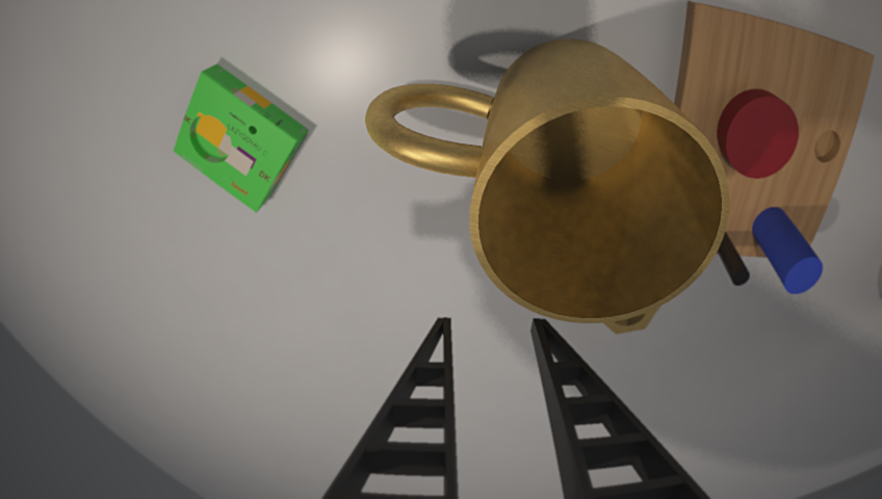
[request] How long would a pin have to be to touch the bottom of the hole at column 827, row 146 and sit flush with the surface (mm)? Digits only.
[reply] 6
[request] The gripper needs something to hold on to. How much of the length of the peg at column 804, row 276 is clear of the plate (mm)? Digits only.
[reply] 44
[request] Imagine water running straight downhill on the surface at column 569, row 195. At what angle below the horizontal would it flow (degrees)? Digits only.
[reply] 88
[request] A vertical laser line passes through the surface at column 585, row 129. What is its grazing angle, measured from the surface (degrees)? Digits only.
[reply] 90
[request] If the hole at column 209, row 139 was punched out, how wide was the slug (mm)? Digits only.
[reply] 29
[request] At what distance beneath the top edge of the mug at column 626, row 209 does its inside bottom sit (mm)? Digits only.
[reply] 91
